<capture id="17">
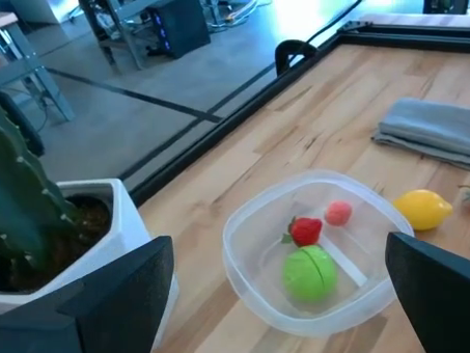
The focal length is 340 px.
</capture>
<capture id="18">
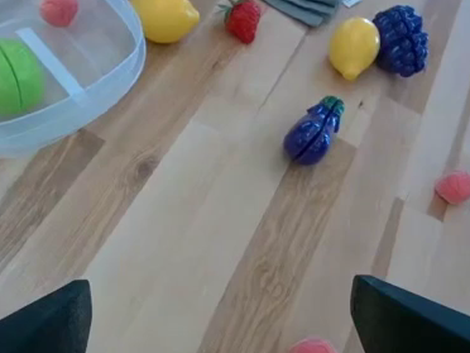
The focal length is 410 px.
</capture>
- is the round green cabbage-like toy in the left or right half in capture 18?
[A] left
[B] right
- A
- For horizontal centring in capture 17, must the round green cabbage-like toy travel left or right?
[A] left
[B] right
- A
